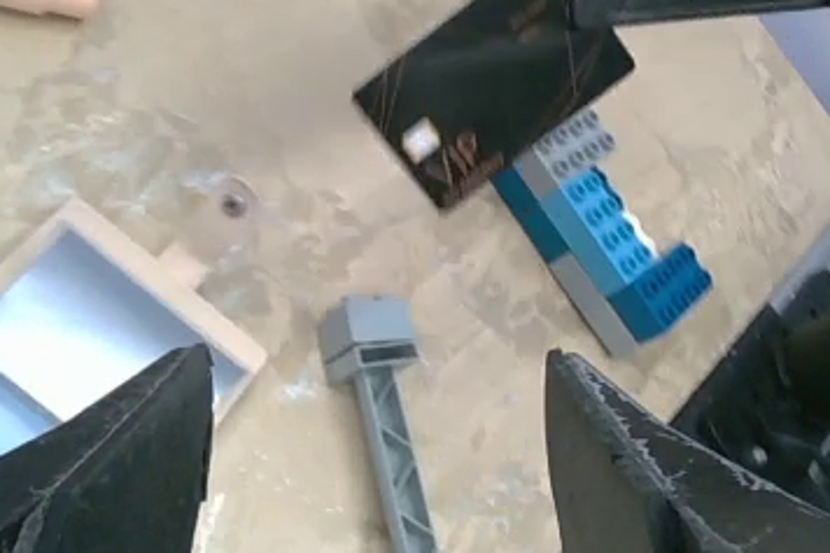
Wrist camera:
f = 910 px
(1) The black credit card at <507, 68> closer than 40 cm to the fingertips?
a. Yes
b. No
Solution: a. Yes
